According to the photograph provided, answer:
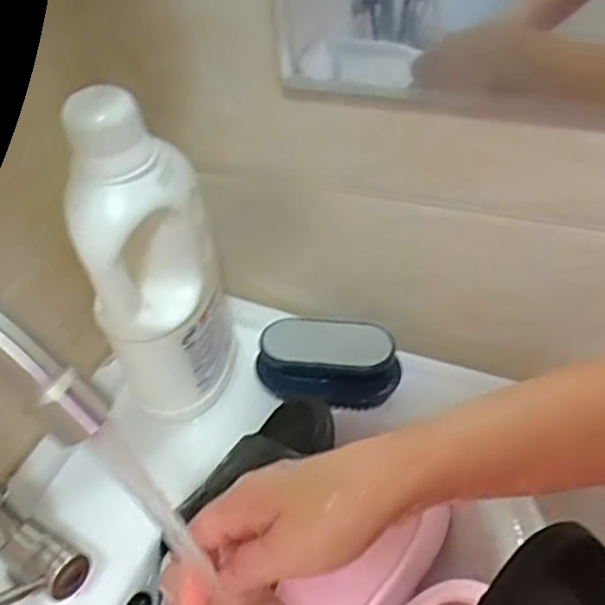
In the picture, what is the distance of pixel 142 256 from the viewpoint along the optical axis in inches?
15.74

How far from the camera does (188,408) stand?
0.49 m

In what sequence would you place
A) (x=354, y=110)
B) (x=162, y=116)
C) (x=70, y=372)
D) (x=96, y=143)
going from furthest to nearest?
1. (x=162, y=116)
2. (x=354, y=110)
3. (x=96, y=143)
4. (x=70, y=372)

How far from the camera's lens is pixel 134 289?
1.316ft

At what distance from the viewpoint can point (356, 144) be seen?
0.42 meters

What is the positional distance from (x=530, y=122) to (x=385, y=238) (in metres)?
0.14

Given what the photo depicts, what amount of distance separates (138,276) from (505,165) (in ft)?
0.78

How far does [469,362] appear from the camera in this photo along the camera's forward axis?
533 millimetres

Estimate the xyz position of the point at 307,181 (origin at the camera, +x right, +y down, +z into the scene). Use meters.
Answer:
(0.003, -0.086, 0.456)

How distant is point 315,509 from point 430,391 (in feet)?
0.87

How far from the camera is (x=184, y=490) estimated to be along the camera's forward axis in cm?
48.4

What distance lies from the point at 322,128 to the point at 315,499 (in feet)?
0.80

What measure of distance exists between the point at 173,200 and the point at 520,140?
21.1 centimetres

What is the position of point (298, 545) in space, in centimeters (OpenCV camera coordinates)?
(-0.2, 10.4, 27.6)

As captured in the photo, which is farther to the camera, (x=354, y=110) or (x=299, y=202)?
(x=299, y=202)

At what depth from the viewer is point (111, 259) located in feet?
1.25

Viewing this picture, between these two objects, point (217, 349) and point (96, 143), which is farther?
point (217, 349)

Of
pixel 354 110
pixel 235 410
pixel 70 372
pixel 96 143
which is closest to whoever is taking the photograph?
pixel 70 372

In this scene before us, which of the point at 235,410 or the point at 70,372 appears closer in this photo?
the point at 70,372

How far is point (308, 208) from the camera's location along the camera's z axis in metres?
0.47

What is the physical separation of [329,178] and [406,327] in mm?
150

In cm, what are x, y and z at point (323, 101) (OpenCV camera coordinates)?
(1.3, -12.8, 40.8)

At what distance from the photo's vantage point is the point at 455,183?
1.381 ft
